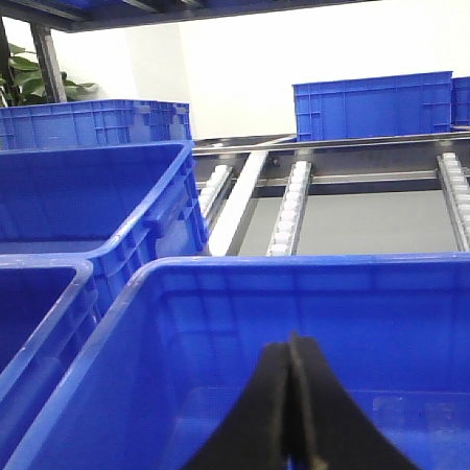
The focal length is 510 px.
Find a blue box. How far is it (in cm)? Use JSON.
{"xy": [400, 104], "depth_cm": 134.2}
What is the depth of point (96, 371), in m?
0.38
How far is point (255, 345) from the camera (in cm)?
50.3
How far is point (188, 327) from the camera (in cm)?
50.3
